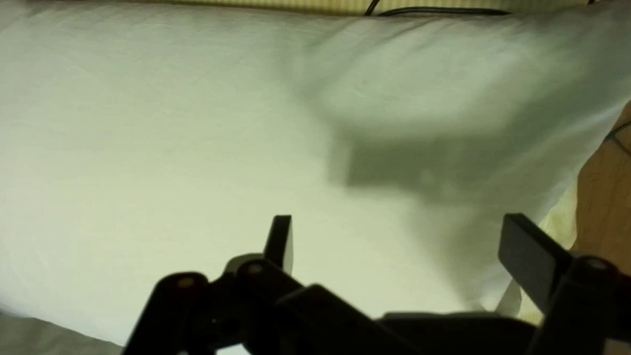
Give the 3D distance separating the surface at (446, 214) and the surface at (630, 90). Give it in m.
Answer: 0.136 metres
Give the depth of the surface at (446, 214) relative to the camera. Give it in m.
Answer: 0.250 metres from the camera.
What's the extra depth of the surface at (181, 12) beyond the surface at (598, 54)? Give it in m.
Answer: 0.068 metres behind.
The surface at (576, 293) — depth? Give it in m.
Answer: It's about 0.093 metres away.
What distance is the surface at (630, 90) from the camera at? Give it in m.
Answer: Close to 0.237 metres.
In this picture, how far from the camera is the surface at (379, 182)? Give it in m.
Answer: 0.259 metres or so.
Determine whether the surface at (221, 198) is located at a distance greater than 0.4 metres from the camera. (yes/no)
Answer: No.
